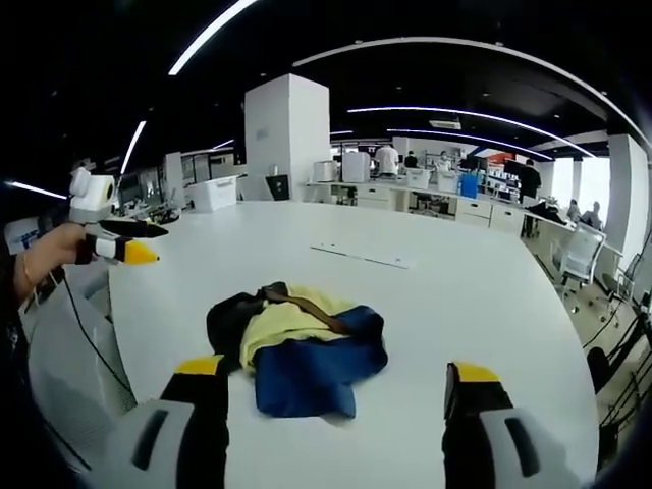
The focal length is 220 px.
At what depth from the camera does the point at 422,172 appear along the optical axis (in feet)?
6.640

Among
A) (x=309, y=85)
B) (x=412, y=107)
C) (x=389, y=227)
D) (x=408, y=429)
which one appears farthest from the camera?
(x=412, y=107)

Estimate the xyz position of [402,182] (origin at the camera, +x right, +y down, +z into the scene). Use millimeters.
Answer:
(835, -977, 2418)

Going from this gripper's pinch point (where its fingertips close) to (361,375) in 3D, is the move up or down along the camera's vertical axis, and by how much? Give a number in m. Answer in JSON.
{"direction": "down", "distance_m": 0.084}

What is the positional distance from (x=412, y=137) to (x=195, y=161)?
7.101 metres

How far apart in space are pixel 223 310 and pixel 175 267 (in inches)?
15.31

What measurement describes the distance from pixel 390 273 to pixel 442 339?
8.72 inches

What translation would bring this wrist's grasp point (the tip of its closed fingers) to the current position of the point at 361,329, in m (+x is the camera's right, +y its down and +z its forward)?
(0.024, 0.037, 0.154)

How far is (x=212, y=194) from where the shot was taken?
4.061 ft

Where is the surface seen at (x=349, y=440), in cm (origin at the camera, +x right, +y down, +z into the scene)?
(1.5, 18.3, 16.4)

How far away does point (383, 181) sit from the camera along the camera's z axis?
2597 mm

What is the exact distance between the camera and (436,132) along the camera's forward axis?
16.820 ft

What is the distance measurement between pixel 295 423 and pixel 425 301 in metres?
0.311

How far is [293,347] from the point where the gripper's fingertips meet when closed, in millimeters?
144

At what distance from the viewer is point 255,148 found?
9.057ft

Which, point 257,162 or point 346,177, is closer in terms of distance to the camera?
point 346,177

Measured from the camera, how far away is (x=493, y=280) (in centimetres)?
43.0

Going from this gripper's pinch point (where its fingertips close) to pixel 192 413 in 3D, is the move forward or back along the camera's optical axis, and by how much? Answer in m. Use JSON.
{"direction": "back", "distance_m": 0.077}

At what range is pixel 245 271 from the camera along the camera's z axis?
0.505m

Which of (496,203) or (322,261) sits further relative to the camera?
(496,203)

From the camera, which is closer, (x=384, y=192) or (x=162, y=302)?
(x=162, y=302)

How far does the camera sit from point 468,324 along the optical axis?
1.020ft

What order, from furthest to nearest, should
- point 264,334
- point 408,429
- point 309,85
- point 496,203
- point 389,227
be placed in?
point 309,85 > point 496,203 > point 389,227 > point 264,334 > point 408,429

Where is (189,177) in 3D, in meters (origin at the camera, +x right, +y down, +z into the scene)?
(-4.822, -2.815, 5.540)

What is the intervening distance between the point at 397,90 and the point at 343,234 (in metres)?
4.328

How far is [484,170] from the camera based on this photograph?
4.230 metres

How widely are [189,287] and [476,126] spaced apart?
710.8 cm
